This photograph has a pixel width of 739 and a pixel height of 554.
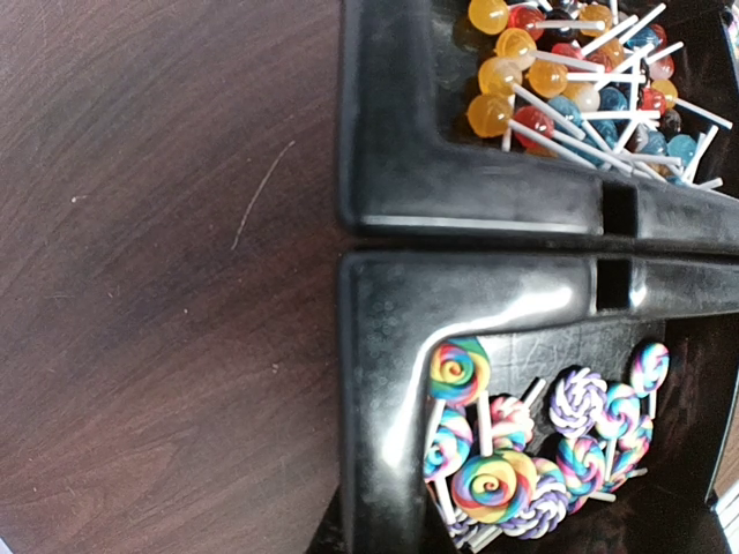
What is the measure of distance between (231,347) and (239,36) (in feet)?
0.498

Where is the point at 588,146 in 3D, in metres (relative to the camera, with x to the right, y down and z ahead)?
(0.071, -0.048, 0.112)

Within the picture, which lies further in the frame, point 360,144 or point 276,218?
point 276,218

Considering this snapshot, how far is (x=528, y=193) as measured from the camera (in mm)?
42

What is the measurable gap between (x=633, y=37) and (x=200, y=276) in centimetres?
21.8

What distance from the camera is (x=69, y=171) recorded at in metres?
0.156

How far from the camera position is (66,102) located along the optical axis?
15.2cm

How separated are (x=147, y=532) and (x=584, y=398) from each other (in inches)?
9.72

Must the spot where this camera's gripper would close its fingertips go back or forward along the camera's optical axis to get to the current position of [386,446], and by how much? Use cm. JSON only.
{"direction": "back", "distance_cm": 4.9}

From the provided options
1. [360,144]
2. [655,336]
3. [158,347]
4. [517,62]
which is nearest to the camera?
[360,144]

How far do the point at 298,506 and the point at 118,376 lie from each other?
11.5 centimetres

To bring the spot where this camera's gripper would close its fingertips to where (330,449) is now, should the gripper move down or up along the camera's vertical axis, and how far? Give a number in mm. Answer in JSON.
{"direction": "down", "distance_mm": 24}

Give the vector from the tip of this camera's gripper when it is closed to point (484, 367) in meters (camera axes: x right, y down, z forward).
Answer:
(0.031, -0.029, 0.020)

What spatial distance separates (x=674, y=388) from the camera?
0.450ft

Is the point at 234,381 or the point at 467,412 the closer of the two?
the point at 467,412

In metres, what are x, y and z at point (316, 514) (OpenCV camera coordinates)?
(-0.032, 0.117, 0.177)

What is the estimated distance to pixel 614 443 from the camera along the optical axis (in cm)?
13.2

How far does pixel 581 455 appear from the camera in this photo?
12.8 cm

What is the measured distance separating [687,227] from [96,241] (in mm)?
223

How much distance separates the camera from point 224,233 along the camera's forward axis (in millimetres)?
164

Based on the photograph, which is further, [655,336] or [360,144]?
[655,336]

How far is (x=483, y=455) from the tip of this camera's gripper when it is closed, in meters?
0.038

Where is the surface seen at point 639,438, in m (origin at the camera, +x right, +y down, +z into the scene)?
(0.116, 0.066, 0.138)

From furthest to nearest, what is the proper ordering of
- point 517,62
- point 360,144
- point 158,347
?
point 158,347, point 517,62, point 360,144

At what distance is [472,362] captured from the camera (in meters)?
0.113

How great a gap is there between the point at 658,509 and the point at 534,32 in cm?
20.2

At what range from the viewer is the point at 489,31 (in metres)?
0.109
